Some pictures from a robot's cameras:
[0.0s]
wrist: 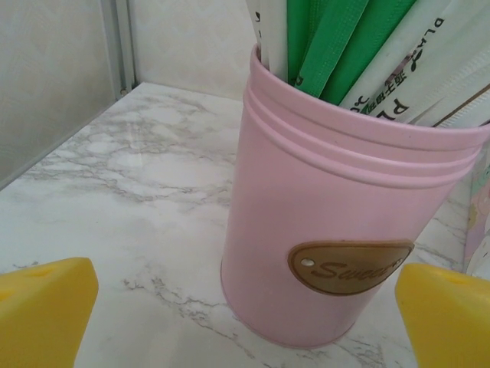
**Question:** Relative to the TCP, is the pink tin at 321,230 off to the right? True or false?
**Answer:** true

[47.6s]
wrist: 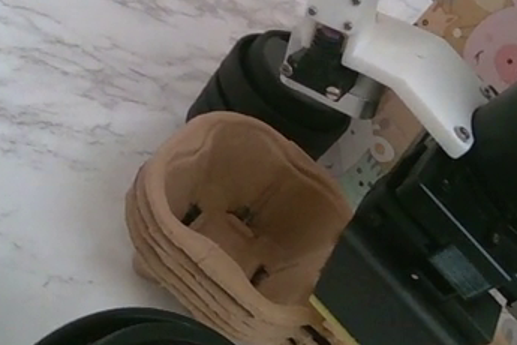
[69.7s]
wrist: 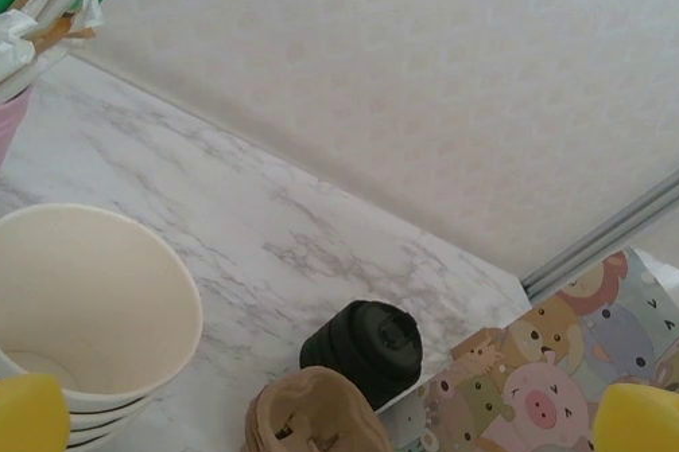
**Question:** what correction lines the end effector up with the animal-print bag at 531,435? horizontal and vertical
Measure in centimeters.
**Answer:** 14.0 to the right, then 22.8 down

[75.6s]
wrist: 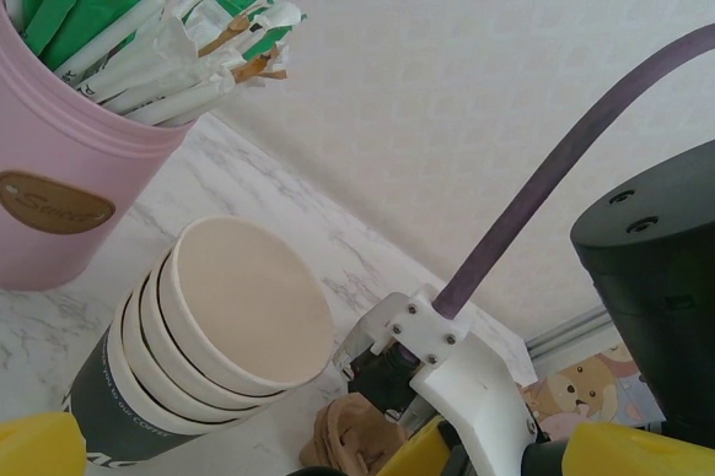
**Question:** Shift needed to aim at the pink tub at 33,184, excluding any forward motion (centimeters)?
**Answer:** 14.7 to the left, then 0.2 up

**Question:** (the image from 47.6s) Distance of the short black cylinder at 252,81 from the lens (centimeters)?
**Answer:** 34.4

